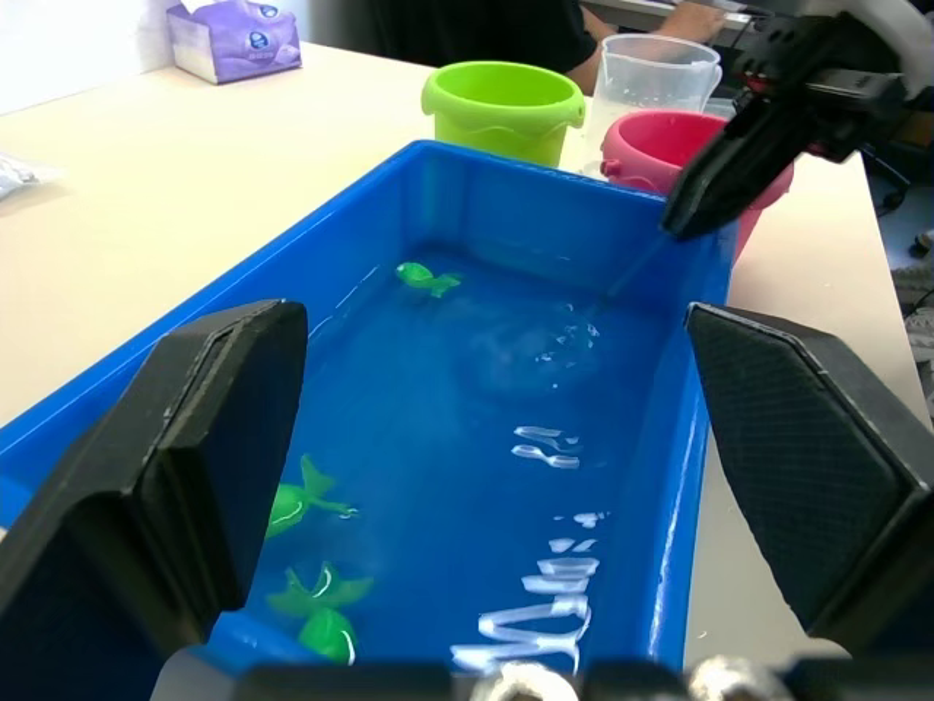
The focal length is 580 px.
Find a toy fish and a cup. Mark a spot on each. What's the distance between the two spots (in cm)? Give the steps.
Toy fish: pixel (416, 276), depth ≈ 34.9 cm
Cup: pixel (514, 110), depth ≈ 36.2 cm
Gap in the image plane ≈ 12.4 cm
Depth gap = 36.2 − 34.9 = 1.3 cm
Distance = √(gap in the image plane² + depth gap²) = √(12.4² + 1.3²) = 12.5 cm
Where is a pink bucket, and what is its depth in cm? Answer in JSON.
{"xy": [650, 132], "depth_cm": 38.0}
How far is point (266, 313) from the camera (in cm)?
7.9
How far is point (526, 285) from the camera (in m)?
0.352
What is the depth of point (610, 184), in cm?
29.6
